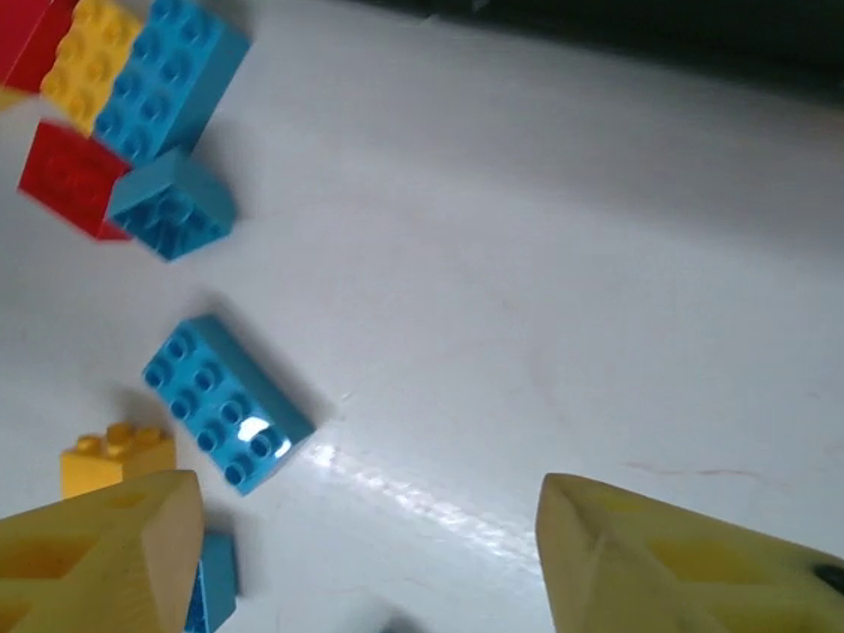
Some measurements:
(1) Would the gripper have to move left or right to meet the yellow lego seen at <93, 51>?
Solution: Left
(2) Would the gripper have to move left or right to meet the red lego seen at <71, 174>?
Solution: Left
(3) Would the gripper have to move left or right to meet the yellow brick seen at <130, 454>?
Solution: Left
(4) Along the gripper's own up/down axis, how far is the red lego seen at <71, 174> from the gripper's pointing line? No need to be exact. Say it as you would aloud.
Solution: Up by one centimetre
(5) Along the approach axis, how far is the yellow brick seen at <130, 454> ahead of the jaws? No need to be exact. Say it as you would aloud.
Solution: Eleven centimetres
